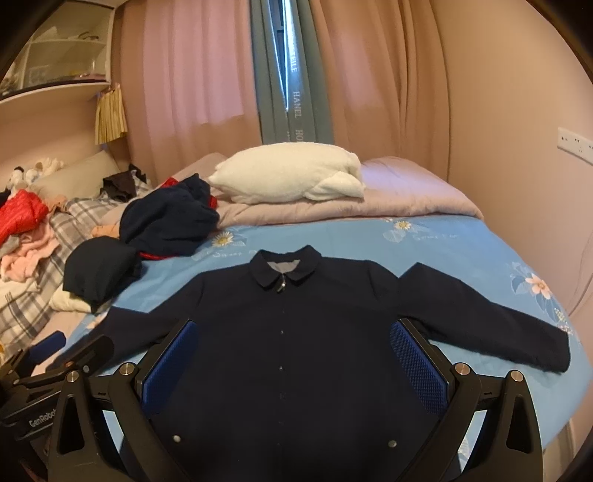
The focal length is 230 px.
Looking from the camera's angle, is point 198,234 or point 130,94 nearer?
point 198,234

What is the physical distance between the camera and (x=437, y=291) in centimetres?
36.0

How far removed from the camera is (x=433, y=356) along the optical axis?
0.07m

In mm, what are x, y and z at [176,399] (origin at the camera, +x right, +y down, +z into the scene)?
(-190, 231, 275)

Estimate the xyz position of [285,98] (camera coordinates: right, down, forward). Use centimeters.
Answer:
(-6.2, -94.0, 114.4)

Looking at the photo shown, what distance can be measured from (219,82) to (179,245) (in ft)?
3.71

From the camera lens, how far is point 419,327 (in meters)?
0.33

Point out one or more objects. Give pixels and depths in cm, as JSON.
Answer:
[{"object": "dark navy collared jacket", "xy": [296, 333], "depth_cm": 38.5}, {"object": "pink quilt", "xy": [407, 196], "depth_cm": 73.6}]

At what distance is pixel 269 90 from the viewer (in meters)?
1.08

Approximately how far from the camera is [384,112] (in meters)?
1.14

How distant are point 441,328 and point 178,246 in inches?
27.90

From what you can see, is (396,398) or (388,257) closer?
(396,398)

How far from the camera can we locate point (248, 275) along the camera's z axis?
1.754ft

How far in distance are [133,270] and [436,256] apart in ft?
2.80

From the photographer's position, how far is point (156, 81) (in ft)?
3.21

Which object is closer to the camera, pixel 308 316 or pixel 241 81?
pixel 308 316

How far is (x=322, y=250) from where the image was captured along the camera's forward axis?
61.5cm

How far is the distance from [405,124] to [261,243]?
4.010 ft
